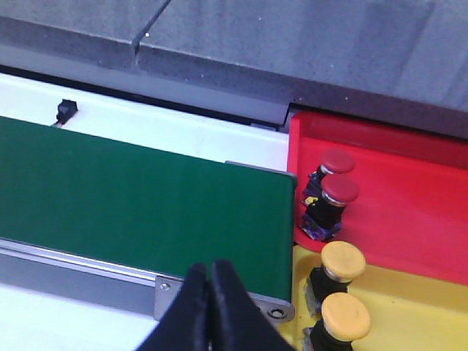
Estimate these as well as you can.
the yellow button located at [345, 315] or the yellow tray located at [415, 347] in front: The yellow button.
the yellow button located at [345, 315] width: 36mm.
lens-to-red plastic tray located at [406, 220] distance: 485mm.
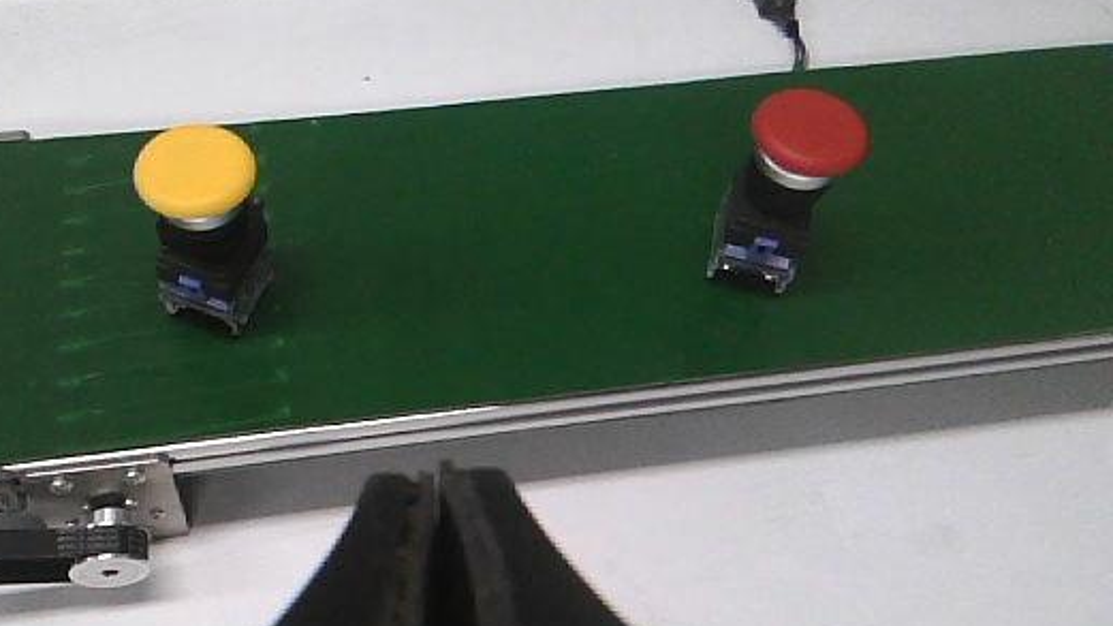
the round red mushroom-cap push button located at [810, 133] width: 37mm.
lens-to-yellow button located at [195, 171] distance: 335mm.
